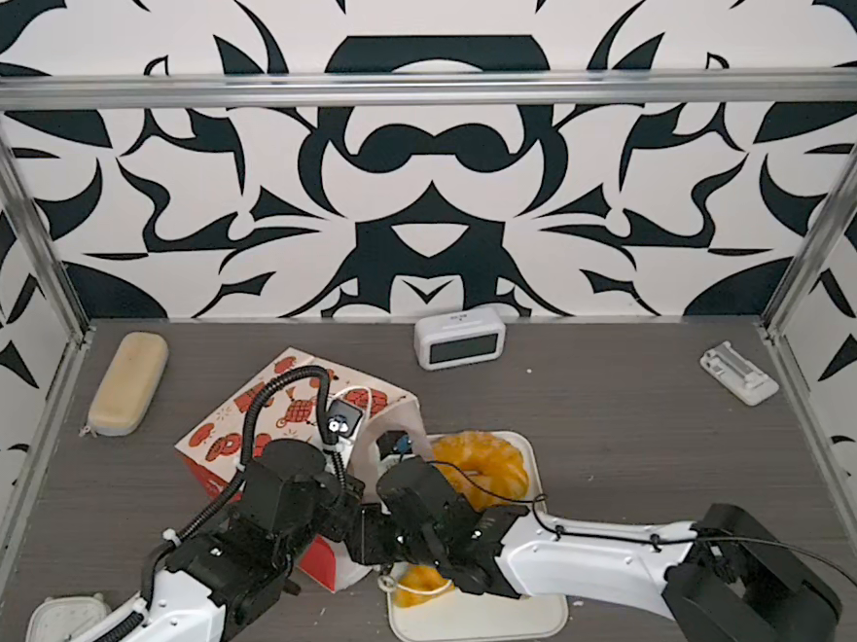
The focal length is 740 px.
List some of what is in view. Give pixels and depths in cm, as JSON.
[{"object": "beige glasses case", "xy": [131, 379], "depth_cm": 110.8}, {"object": "small white remote device", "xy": [745, 379], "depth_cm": 113.5}, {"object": "white digital alarm clock", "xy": [478, 338], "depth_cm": 112.1}]
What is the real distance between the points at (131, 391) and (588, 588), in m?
0.75
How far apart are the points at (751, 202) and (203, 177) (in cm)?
81.6
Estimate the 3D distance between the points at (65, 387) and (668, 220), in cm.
99.7
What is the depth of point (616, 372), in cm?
117.3
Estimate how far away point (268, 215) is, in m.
1.11
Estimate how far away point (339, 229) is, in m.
1.14
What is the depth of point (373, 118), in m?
1.00
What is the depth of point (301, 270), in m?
1.19
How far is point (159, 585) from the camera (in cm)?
56.8
